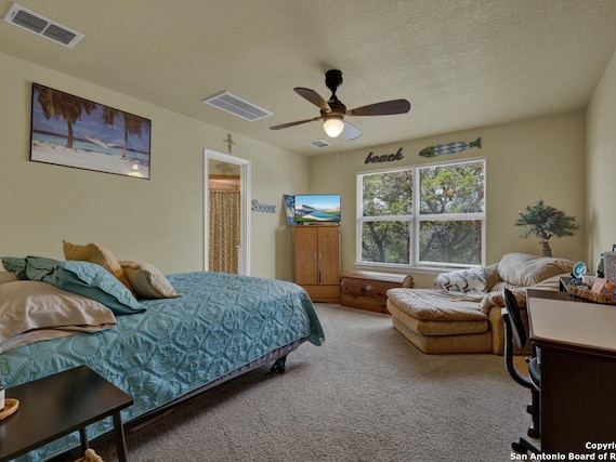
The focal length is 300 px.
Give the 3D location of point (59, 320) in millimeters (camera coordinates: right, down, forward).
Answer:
(-1202, 434, 1441)

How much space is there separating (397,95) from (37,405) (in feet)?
11.6

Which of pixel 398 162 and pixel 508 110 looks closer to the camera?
pixel 508 110

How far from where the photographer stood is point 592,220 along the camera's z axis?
10.5 ft

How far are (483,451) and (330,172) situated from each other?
471cm

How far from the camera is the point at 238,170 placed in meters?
5.56

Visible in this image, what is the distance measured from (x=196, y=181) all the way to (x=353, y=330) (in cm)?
279

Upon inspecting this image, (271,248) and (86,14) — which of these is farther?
(271,248)

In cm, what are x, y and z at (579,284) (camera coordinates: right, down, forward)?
(192, 38, 208)

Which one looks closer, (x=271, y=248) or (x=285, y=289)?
(x=285, y=289)

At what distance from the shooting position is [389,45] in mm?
2299

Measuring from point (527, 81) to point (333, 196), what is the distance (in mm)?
3050

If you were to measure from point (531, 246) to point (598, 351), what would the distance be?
11.4 ft

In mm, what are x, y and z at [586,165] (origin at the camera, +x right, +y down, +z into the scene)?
(3301, -783, 3483)

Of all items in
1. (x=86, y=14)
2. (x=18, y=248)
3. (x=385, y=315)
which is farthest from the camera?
(x=385, y=315)

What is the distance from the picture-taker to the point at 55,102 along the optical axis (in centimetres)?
274

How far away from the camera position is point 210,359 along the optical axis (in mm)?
1899

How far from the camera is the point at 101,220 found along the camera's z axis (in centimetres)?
305

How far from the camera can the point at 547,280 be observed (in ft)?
9.49

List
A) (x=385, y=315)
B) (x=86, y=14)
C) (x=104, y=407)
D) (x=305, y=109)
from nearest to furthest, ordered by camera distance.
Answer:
(x=104, y=407)
(x=86, y=14)
(x=305, y=109)
(x=385, y=315)

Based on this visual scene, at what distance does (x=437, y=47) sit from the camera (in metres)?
2.32

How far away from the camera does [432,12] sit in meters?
1.94

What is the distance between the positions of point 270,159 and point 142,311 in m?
3.67
